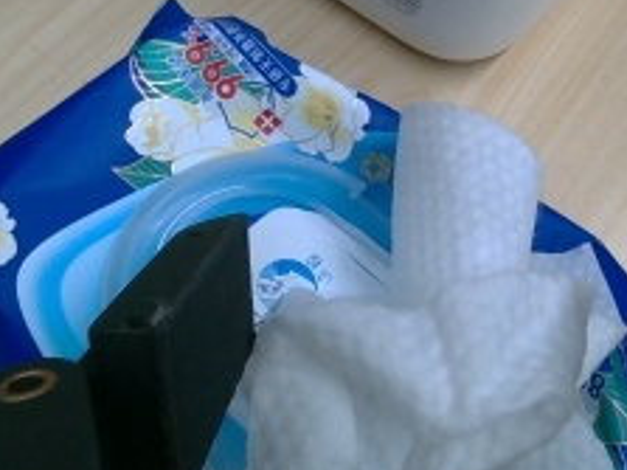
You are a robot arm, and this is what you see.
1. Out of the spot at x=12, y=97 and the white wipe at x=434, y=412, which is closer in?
white wipe at x=434, y=412
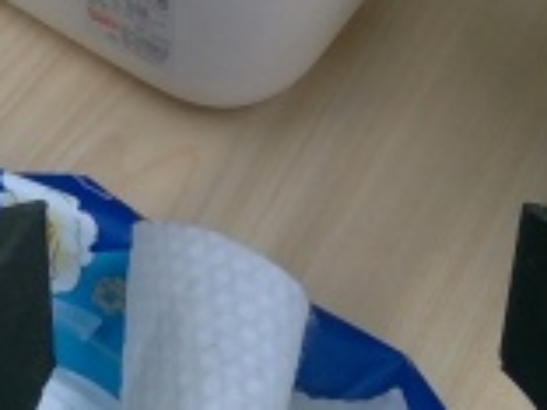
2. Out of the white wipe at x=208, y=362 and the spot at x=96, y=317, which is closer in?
white wipe at x=208, y=362
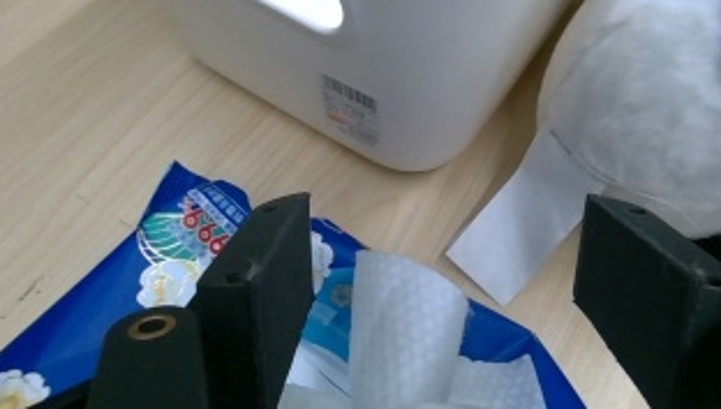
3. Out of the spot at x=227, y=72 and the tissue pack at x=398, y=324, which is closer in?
tissue pack at x=398, y=324
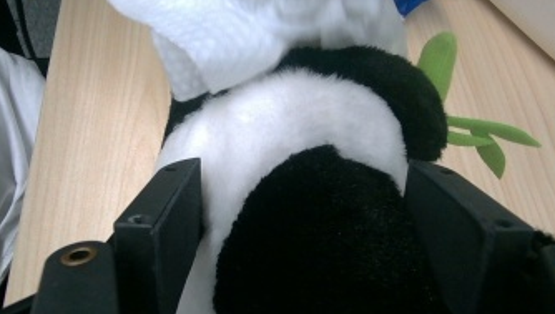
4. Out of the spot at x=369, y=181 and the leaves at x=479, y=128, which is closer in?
spot at x=369, y=181
